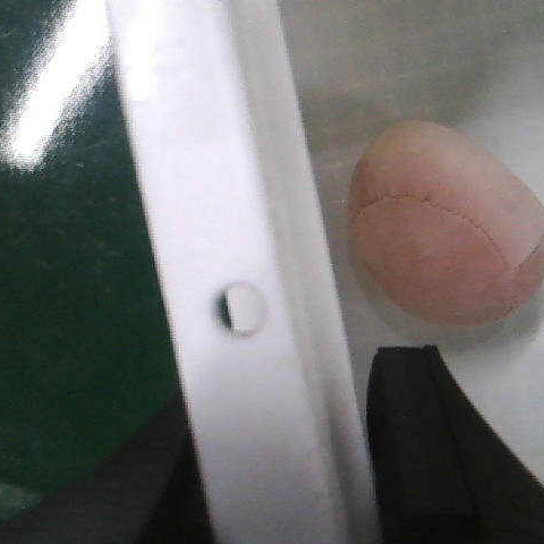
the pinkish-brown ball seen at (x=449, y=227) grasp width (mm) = 86
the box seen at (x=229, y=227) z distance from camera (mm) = 68
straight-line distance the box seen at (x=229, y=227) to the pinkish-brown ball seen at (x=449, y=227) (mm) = 148
